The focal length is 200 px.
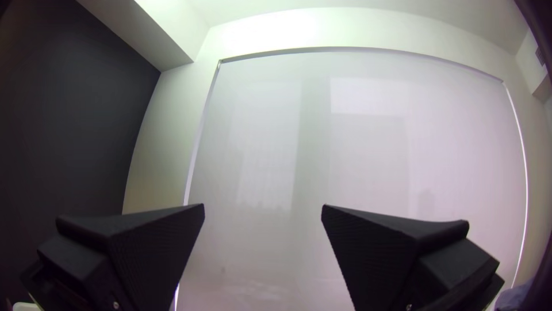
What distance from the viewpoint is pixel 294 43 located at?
35.81 inches

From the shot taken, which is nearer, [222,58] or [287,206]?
[287,206]

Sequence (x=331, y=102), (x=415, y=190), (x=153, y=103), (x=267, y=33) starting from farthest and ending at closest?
(x=153, y=103)
(x=267, y=33)
(x=331, y=102)
(x=415, y=190)

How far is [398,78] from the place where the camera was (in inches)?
27.07

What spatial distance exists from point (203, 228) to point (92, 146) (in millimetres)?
802

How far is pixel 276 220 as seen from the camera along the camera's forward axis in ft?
2.287

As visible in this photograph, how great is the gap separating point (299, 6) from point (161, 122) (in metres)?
1.123

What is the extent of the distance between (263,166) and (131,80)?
3.430 ft

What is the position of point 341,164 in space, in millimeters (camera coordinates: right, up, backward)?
(288, -19, -682)

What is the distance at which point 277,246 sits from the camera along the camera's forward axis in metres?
0.666

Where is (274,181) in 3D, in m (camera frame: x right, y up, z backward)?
(0.047, -0.082, -0.745)

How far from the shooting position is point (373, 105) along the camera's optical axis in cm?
70.0

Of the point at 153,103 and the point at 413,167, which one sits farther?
the point at 153,103

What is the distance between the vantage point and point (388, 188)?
23.60 inches

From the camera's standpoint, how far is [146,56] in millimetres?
1055

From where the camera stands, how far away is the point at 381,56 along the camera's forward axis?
740 mm

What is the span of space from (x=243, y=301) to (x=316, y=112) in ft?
2.683

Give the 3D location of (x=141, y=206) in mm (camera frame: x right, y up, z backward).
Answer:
(-672, -264, -941)

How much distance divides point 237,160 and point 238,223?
25.9cm

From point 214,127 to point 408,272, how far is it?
0.929 meters

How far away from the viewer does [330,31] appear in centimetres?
86.5

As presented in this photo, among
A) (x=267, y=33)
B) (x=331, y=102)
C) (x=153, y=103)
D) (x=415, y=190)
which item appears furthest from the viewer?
(x=153, y=103)

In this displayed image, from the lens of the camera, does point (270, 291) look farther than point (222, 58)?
No
